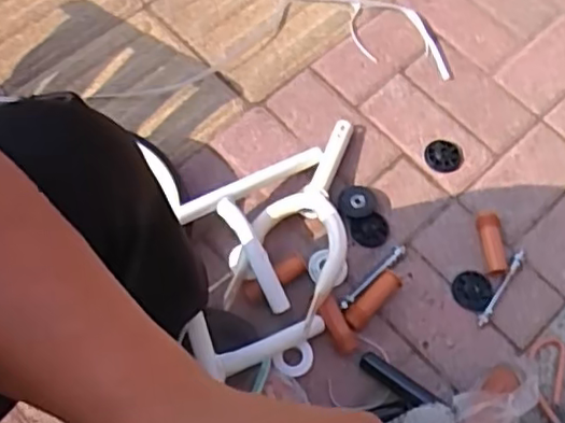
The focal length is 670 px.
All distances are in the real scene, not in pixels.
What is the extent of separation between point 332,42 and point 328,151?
19.8 cm

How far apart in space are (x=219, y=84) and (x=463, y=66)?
0.365 metres

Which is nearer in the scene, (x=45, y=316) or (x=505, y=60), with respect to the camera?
(x=45, y=316)

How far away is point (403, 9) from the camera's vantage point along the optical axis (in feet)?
3.339

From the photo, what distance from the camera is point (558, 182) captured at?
36.66 inches

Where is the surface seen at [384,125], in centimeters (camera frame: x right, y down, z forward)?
(14.6, -12.3, 95.1)

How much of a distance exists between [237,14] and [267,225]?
0.353 metres

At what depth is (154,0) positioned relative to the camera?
3.299 ft

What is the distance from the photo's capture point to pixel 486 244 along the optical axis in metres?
0.873

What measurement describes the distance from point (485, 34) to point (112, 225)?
742 mm

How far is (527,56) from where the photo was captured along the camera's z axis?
3.316ft

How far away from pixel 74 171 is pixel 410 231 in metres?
0.551

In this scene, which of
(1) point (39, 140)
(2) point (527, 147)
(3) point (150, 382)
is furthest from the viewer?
(2) point (527, 147)

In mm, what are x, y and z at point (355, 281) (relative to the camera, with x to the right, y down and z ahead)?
(94, 90, 861)

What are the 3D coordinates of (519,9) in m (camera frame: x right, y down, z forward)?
(0.370, -0.316, 1.032)

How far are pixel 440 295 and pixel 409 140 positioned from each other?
22.5 centimetres

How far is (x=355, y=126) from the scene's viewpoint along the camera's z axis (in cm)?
94.0

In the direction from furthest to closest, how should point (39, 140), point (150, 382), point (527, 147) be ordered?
point (527, 147) → point (39, 140) → point (150, 382)

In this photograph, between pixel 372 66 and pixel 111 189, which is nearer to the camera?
pixel 111 189

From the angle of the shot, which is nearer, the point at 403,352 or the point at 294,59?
the point at 403,352

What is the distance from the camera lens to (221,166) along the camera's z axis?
91.8 centimetres

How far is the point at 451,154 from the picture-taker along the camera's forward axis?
0.936 m

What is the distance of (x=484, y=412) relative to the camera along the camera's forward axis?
72.8cm
